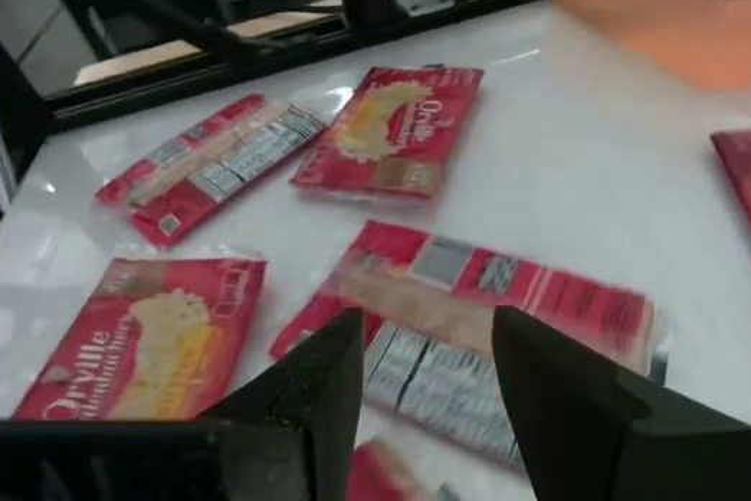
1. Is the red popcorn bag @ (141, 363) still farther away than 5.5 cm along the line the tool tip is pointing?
yep
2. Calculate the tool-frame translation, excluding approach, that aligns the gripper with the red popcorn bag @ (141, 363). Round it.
13 cm to the left, then 8 cm down
